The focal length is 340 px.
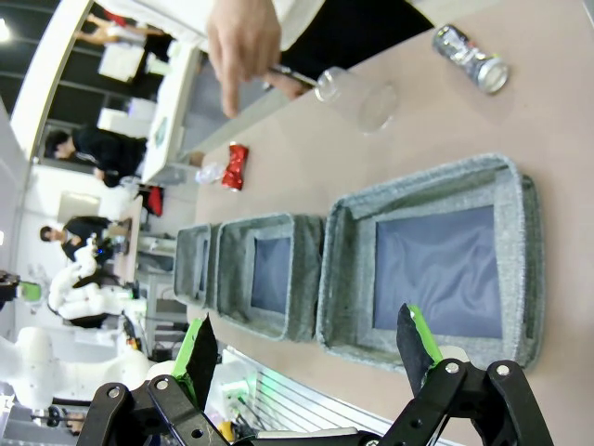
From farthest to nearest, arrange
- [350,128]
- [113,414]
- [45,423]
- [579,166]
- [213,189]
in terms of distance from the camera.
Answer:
[45,423] > [213,189] > [350,128] > [579,166] > [113,414]

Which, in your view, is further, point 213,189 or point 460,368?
point 213,189

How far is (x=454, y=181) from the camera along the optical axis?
13.82 inches

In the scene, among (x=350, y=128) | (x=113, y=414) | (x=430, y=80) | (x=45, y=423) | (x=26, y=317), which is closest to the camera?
(x=113, y=414)

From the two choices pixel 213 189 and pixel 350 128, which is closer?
pixel 350 128

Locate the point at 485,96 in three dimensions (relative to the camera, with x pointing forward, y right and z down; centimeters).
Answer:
(37.3, 25.2, -17.7)

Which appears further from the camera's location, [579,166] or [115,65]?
[115,65]

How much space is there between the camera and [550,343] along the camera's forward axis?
27.3 cm

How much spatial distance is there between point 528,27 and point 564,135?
16.5 centimetres

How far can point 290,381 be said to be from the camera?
846 millimetres

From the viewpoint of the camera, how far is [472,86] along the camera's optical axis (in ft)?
1.279

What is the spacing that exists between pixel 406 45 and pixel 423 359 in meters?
0.547

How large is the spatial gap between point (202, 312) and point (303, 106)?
26.92 inches

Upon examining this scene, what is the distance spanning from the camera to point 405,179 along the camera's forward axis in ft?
1.242

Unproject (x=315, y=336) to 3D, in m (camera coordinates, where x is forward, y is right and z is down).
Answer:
(0.580, 0.037, 0.187)

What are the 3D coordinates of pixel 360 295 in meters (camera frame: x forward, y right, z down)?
(0.496, 0.099, 0.097)

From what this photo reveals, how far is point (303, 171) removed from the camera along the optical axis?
2.243 feet

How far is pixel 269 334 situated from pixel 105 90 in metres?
5.678

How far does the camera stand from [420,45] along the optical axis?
1.526ft

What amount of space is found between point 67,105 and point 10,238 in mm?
2295

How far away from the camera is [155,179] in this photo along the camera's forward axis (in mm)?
2077

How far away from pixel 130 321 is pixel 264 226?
86.11 inches

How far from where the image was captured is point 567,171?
0.924ft
